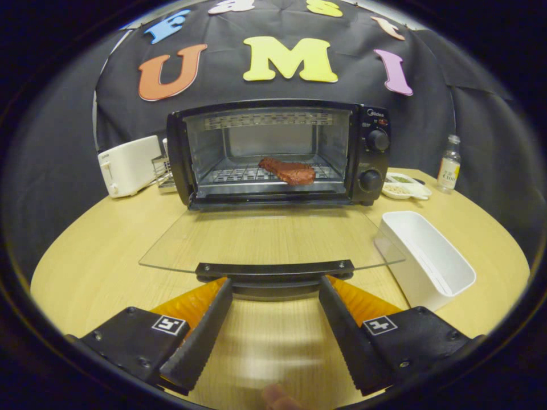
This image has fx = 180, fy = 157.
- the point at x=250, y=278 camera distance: 13.4 centimetres
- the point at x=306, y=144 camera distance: 45.6 centimetres
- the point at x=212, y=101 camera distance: 53.6 centimetres
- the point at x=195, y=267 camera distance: 18.9 centimetres
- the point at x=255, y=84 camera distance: 51.7 centimetres
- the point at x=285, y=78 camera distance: 51.0 centimetres
